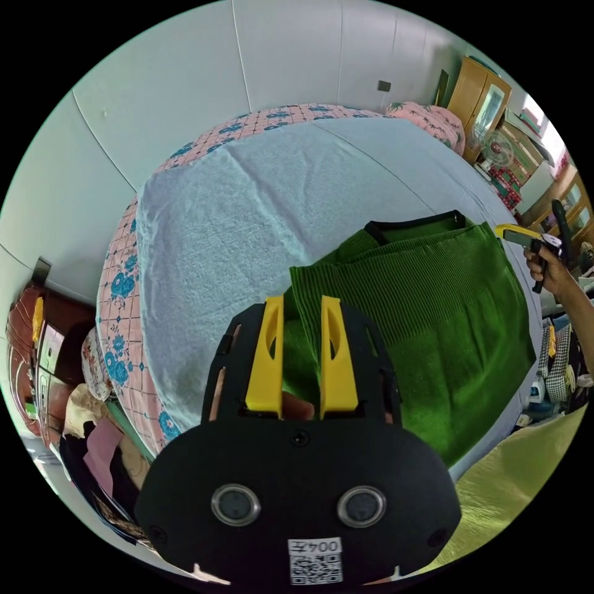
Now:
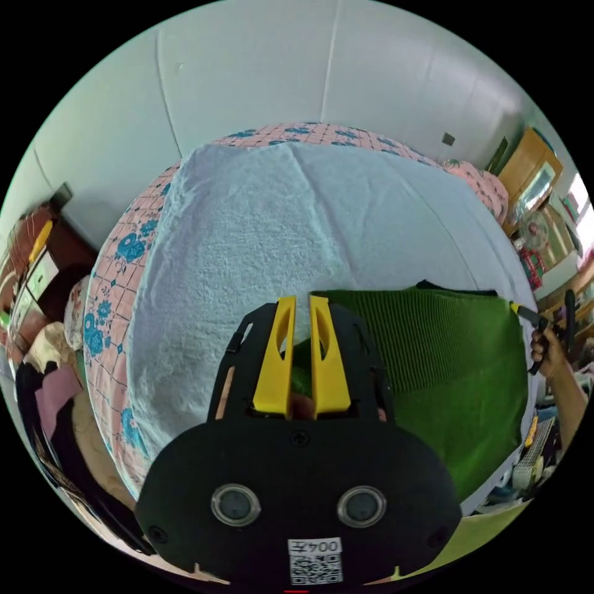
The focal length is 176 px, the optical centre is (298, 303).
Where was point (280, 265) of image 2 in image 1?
[242, 252]
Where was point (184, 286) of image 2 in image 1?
[175, 296]
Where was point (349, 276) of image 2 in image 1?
[300, 241]
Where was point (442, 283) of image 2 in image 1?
[393, 219]
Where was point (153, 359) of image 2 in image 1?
[168, 358]
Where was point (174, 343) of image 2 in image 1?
[181, 341]
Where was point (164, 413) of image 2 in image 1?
[189, 397]
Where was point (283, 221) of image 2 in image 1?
[236, 217]
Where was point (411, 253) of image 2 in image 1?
[356, 204]
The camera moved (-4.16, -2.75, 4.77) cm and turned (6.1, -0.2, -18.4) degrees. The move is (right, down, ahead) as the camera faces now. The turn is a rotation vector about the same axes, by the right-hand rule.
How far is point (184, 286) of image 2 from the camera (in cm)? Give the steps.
In image 1: (175, 296)
Lens distortion: too large to triangulate
Depth by eye: about 21.6 cm
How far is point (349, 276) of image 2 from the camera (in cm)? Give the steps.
In image 1: (300, 241)
Lens distortion: small
Corrected for the turn = (300, 241) rotated by (-6.1, 0.2, 18.4) degrees = (316, 265)
Shift in x = 316 - 349 = -33 px
Pixels from centre = 316 - 298 = 18 px
Depth = (focal length * move right - pixels from centre * move ahead) / shift = (176 * (-4.16) - 18 * 4.77) / (-33) = (-732.16 - 85.86) / (-33) = -818.02 / (-33) = 24.8 cm
